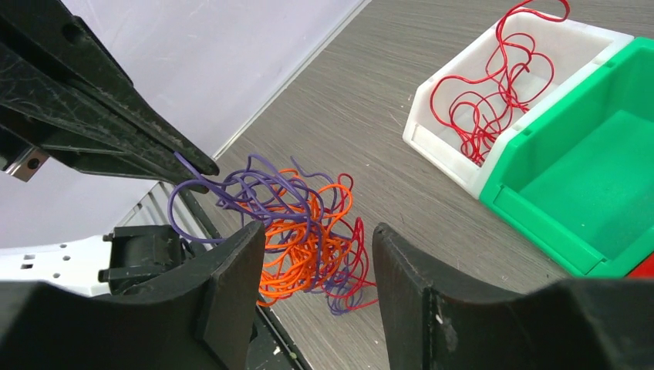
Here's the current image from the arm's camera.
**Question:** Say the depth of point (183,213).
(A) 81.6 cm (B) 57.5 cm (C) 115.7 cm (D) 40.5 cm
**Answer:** (B)

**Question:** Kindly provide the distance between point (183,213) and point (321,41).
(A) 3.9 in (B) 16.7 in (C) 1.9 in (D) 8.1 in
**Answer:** (B)

